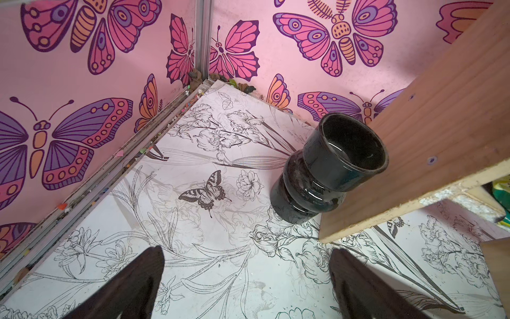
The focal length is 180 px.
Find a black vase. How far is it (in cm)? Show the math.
Pixel: (303, 184)
Edge pixels: (273, 207), (371, 129)
Span in pixels = √((371 - 273)² + (207 - 129)²) = 125 px
Actual span ≈ 19.2 cm
Depth = focal length × actual span / span in pixels = 180 × 19.2 / 125 = 27.6 cm
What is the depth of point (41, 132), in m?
0.235
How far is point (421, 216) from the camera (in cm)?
42.5
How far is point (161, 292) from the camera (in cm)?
23.7
